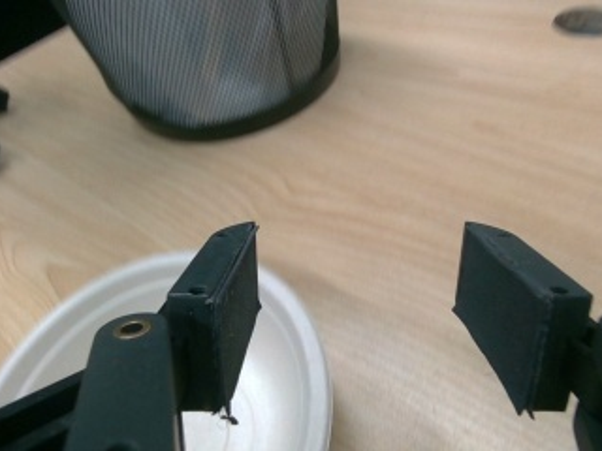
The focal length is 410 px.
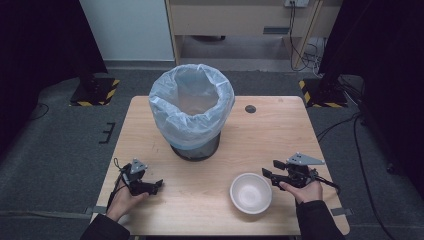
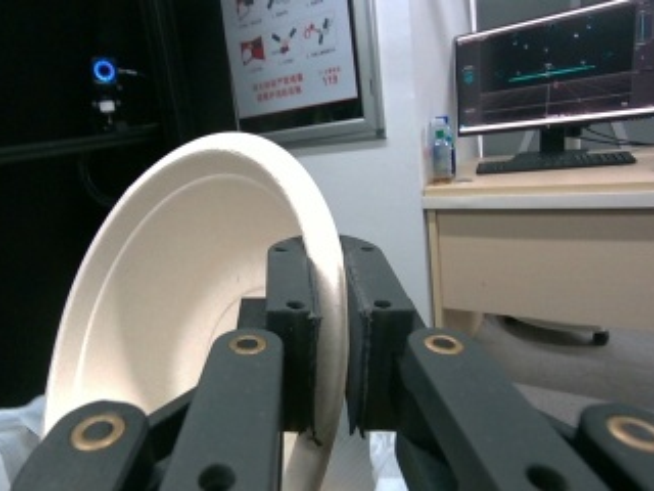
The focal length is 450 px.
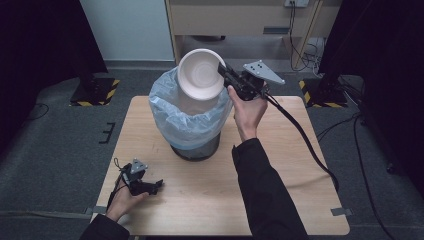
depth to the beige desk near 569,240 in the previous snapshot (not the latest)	1.295 m.
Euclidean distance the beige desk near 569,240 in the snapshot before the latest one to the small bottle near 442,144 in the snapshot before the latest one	0.456 m.
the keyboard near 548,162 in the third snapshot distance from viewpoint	1.498 m.
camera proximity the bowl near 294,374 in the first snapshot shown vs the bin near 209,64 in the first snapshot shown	The bowl.
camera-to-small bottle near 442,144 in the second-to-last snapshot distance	1.443 m.
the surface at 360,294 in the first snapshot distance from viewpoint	0.206 m.
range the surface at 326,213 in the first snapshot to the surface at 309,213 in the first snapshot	0.010 m.
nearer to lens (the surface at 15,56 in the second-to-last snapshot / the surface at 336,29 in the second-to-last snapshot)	The surface at 15,56 in the second-to-last snapshot.
